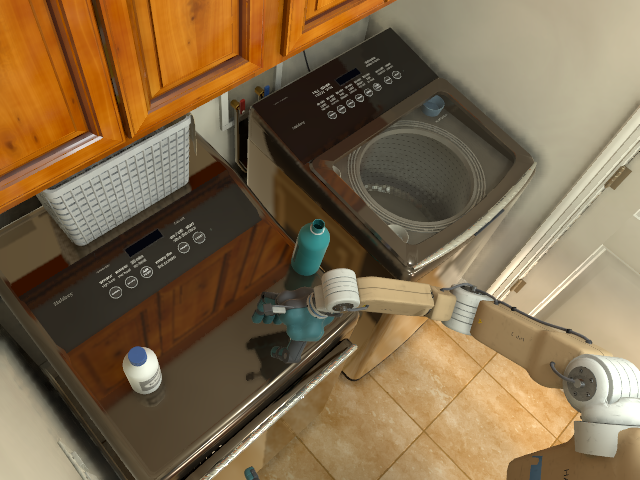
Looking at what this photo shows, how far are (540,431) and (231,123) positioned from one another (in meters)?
1.834

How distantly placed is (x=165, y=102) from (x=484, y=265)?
5.635 feet

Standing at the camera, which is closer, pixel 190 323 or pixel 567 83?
pixel 190 323

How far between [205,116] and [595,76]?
1191 mm

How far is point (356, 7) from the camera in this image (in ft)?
4.612

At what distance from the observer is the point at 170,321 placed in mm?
1420

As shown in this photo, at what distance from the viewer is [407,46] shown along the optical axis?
204.7cm

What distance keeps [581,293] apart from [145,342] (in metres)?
1.604

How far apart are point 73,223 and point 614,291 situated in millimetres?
1779

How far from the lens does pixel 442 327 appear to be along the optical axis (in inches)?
104.95

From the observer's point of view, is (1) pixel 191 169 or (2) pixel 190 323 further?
(1) pixel 191 169

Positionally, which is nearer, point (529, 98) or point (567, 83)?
point (567, 83)

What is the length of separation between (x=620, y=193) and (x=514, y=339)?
916mm

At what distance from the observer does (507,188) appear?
1.822 metres

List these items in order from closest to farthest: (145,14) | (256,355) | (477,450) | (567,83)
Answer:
1. (145,14)
2. (256,355)
3. (567,83)
4. (477,450)

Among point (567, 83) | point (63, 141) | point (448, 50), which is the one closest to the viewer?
point (63, 141)

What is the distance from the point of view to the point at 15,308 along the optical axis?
1342mm

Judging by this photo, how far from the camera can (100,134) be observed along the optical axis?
3.571 ft

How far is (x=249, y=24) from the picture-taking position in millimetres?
1170

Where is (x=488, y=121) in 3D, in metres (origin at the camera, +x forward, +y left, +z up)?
(1.943, -0.576, 0.405)

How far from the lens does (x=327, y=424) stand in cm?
236.9

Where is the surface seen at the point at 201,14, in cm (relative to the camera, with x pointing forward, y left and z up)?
(106.0, 22.1, 42.1)

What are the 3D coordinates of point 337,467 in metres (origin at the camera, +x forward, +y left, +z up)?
(2.285, -0.070, -0.915)
